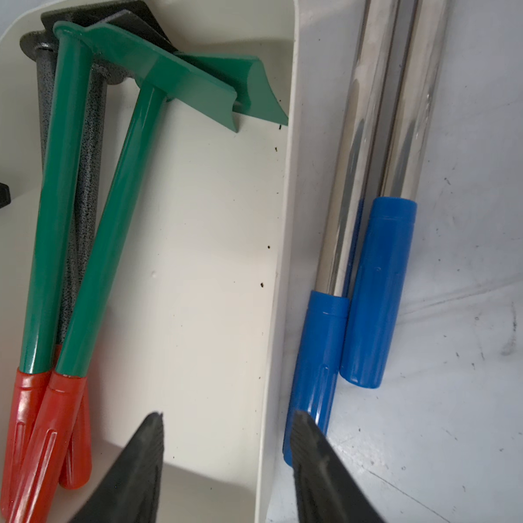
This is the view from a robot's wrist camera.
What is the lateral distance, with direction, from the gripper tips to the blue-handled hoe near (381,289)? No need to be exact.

right 9cm

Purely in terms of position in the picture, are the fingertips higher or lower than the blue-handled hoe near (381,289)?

lower

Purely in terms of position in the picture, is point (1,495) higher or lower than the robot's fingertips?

lower

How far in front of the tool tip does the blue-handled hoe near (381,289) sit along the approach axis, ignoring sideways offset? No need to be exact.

roughly 9cm

